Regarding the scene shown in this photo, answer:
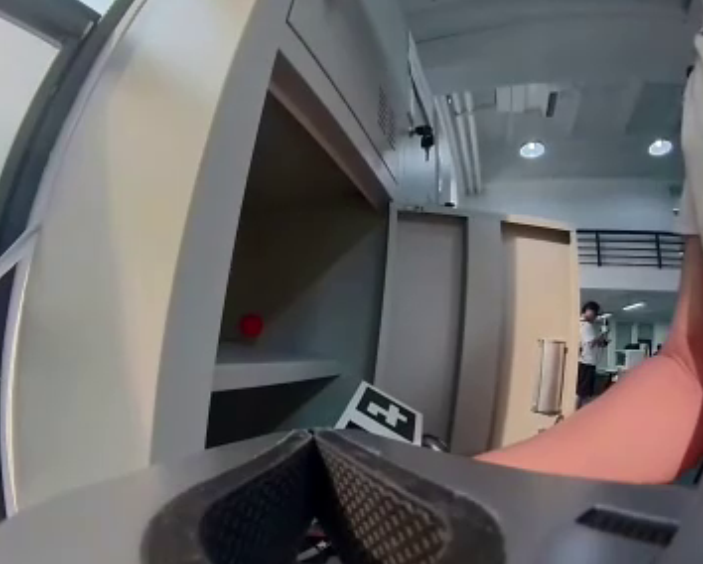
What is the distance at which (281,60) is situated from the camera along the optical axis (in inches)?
7.22

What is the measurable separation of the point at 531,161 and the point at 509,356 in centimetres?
716.5

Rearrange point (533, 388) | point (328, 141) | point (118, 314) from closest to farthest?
point (118, 314), point (328, 141), point (533, 388)

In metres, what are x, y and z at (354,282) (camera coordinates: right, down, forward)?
(0.004, 0.001, 0.413)

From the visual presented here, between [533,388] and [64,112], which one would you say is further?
[64,112]

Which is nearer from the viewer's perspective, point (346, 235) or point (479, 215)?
point (479, 215)

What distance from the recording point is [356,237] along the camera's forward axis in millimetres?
424

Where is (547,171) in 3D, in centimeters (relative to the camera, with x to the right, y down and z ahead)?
(423.0, -233.3, 584.2)

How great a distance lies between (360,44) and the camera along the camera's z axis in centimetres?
30.4

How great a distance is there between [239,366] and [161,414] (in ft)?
0.28

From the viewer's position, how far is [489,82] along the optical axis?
149.7 cm

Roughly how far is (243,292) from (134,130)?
13.03 inches

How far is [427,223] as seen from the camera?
0.40 m

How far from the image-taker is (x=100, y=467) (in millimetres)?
120

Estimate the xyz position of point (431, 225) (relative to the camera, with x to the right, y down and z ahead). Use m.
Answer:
(0.108, -0.075, 0.399)

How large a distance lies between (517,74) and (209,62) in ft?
6.22

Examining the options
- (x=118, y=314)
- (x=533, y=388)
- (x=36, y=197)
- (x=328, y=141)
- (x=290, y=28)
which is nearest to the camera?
(x=118, y=314)

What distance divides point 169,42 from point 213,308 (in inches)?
10.88

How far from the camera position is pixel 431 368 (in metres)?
0.36

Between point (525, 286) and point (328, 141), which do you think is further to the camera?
point (525, 286)

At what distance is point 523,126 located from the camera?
5.09 metres

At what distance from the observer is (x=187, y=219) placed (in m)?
0.12

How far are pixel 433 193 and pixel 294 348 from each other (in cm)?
48.6
